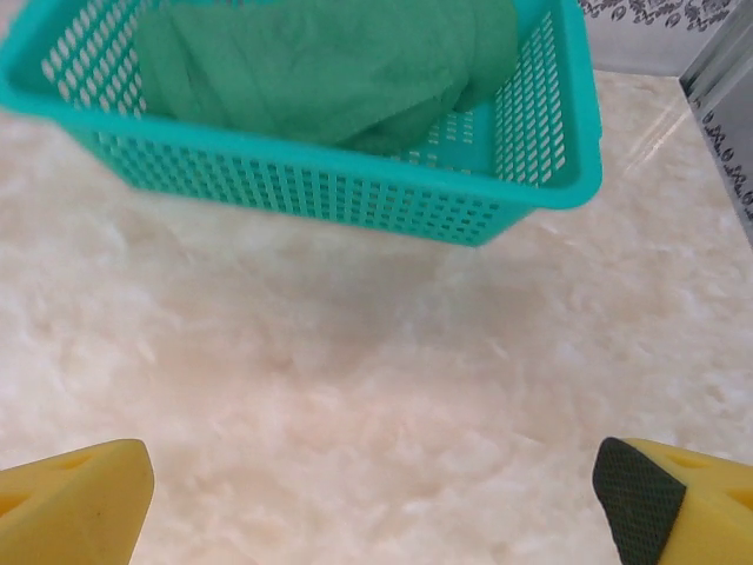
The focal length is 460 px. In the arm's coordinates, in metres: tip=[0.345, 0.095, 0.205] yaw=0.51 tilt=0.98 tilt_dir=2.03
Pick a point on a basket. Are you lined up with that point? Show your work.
Basket: at (354, 194)
Spot straight below the gripper: (350, 521)
Error right in the image ≈ -0.003 m
Error up in the image ≈ 0.185 m
Image right, in the arm's axes = (cos(yaw), sin(yaw)) = (cos(0.51), sin(0.51)) = (0.873, 0.488)
Image up, in the arm's axes = (-sin(yaw), cos(yaw)) = (-0.488, 0.873)
Move = error right * image right + error up * image up = -0.003 * (0.873, 0.488) + 0.185 * (-0.488, 0.873) = (-0.093, 0.160) m
New position = tip + move = (0.345, 0.095) + (-0.093, 0.160) = (0.252, 0.255) m
Length of the move = sqrt((-0.093)^2 + 0.160^2) = 0.185 m
Lined up (within 0.02 m)? 0.185 >= 0.02, so no
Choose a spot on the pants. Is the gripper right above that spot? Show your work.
Pants: at (331, 65)
Spot straight below the gripper: (350, 521)
Error right in the image ≈ -0.022 m
Error up in the image ≈ 0.248 m
Image right, in the arm's axes = (cos(yaw), sin(yaw)) = (cos(0.51), sin(0.51)) = (0.873, 0.488)
Image up, in the arm's axes = (-sin(yaw), cos(yaw)) = (-0.488, 0.873)
Move = error right * image right + error up * image up = -0.022 * (0.873, 0.488) + 0.248 * (-0.488, 0.873) = (-0.140, 0.206) m
New position = tip + move = (0.345, 0.095) + (-0.140, 0.206) = (0.205, 0.301) m
Length of the move = sqrt((-0.140)^2 + 0.206^2) = 0.249 m
Lined up (within 0.02 m)? 0.249 >= 0.02, so no
